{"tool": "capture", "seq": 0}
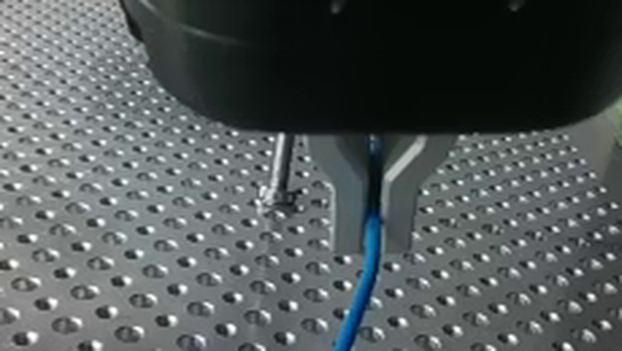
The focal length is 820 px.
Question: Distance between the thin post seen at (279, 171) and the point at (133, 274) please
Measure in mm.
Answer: 93 millimetres

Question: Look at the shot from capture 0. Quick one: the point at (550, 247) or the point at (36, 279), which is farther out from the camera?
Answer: The point at (550, 247)

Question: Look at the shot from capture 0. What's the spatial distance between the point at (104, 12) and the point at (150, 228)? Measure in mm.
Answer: 341 millimetres

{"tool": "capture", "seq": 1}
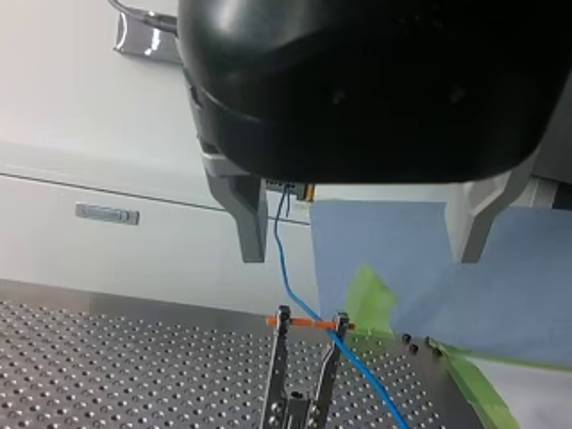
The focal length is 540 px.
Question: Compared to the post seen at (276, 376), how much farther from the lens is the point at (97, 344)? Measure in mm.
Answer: 285 millimetres

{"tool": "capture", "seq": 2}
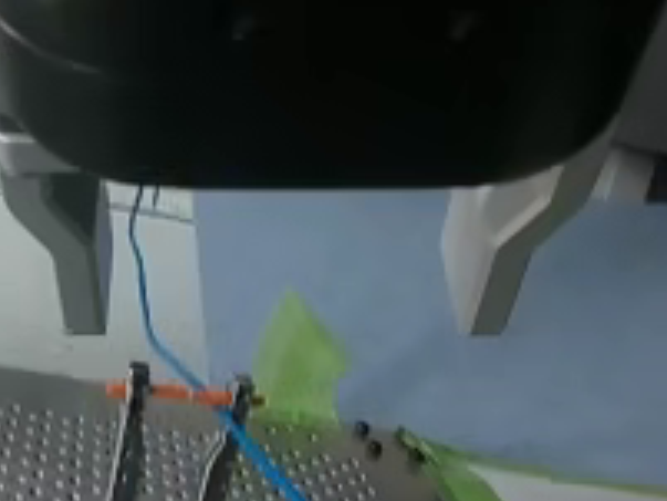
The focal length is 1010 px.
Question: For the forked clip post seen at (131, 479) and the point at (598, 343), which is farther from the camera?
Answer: The point at (598, 343)

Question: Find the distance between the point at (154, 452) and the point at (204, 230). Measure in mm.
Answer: 475 millimetres

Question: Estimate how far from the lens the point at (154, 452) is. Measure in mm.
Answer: 590 millimetres

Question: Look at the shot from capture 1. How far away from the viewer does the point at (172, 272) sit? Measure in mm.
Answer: 1127 millimetres

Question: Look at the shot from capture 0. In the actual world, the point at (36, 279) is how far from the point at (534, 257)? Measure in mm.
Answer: 206 millimetres

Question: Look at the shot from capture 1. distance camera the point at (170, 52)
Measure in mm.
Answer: 1247 millimetres

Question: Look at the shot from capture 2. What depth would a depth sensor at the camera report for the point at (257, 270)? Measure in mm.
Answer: 999 millimetres

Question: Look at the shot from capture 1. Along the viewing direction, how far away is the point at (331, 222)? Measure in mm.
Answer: 1064 millimetres

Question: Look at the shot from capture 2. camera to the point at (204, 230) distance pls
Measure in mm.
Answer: 1043 millimetres

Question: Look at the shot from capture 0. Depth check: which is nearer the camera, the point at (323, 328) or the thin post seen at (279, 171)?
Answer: The point at (323, 328)

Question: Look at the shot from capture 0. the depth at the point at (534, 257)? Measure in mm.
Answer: 358 millimetres

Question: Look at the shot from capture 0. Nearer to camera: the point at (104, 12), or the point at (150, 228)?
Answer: The point at (150, 228)

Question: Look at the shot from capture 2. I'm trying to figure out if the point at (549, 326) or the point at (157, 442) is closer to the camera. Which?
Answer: The point at (157, 442)

